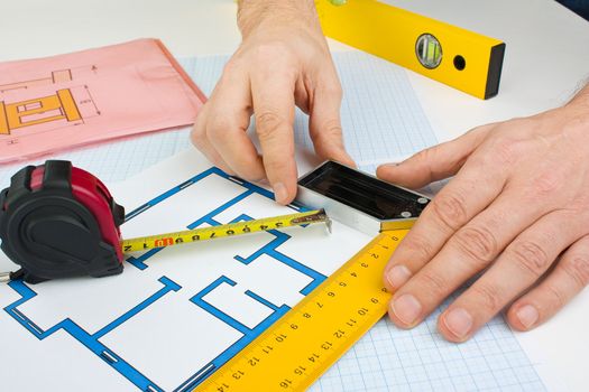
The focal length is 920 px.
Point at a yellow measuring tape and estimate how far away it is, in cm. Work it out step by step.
Pixel: (224, 230)
Opposite edges: (121, 245), (325, 216)
Apparent span = sqrt((325 - 121)**2 + (245 - 216)**2) = 206 px
True span ~ 11.7 cm
Depth = focal length * true span / apparent span = 920 * 11.7 / 206 = 52.3 cm
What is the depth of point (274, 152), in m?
0.545
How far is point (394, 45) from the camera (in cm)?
71.8
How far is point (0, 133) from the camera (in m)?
0.641
